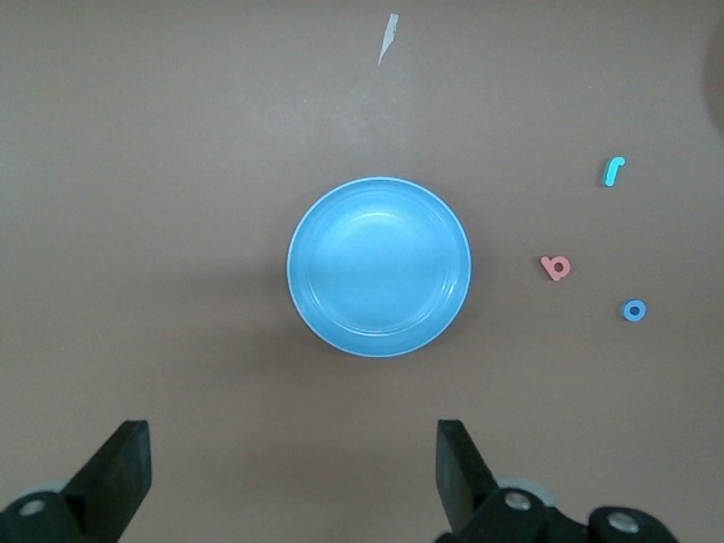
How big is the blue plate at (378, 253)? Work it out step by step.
Real size: about 19.8 cm
Edges: (287, 267), (470, 267)
Size in the image = 470 - 287 = 183 px
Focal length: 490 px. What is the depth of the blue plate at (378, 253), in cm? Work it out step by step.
Distance from the camera = focal length * real size / size in the image = 490 * 19.8 / 183 = 53.0 cm
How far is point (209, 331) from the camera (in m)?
0.562
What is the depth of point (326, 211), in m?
0.528
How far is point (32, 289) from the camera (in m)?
0.557
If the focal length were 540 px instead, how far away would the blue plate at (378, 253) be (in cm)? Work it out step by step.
Distance from the camera = focal length * real size / size in the image = 540 * 19.8 / 183 = 58.4 cm
